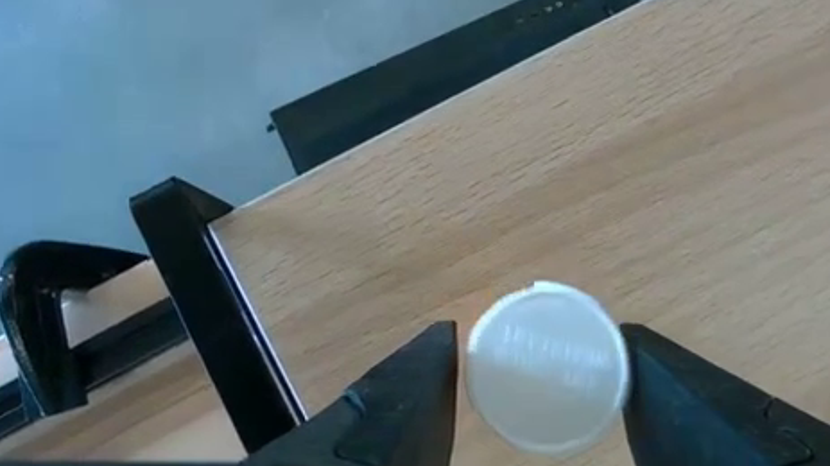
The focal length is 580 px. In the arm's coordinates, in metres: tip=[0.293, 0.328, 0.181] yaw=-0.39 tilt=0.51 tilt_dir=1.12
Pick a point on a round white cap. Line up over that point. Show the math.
Round white cap: at (545, 368)
Where the gripper would land: (548, 351)
Offset right in the image ≈ -0.002 m
Offset up in the image ≈ -0.002 m
Image right, in the arm's axes = (cos(yaw), sin(yaw)) = (cos(-0.39), sin(-0.39)) = (0.925, -0.380)
Image up, in the arm's axes = (-sin(yaw), cos(yaw)) = (0.380, 0.925)
Move = offset right × image right + offset up × image up = -0.002 × (0.925, -0.380) + (-0.002) × (0.380, 0.925) = (-0.003, -0.001) m
Goal = tip + move = (0.293, 0.328) + (-0.003, -0.001) = (0.290, 0.327) m
Distance to move = √((-0.003)² + (-0.001)²) = 0.003 m
Lined up before moving (within 0.02 m)? 0.003 < 0.02, so yes
